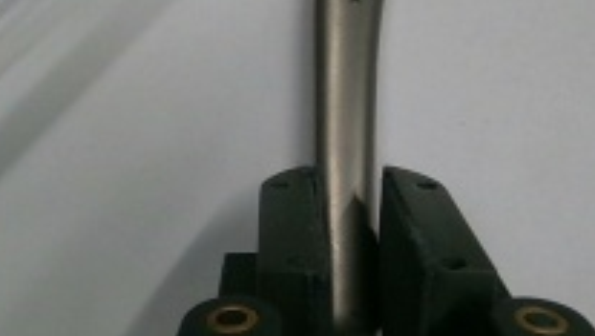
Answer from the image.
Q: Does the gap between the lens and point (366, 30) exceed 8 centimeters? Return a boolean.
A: True
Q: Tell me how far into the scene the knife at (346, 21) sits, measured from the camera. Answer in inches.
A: The depth is 5 inches.
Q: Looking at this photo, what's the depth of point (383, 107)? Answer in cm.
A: Maybe 12 centimeters.
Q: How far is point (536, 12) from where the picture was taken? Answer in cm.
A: I'd estimate 14 centimeters.
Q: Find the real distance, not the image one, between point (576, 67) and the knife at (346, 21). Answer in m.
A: Roughly 0.05 meters.
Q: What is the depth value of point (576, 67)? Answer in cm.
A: Somewhere near 14 centimeters.
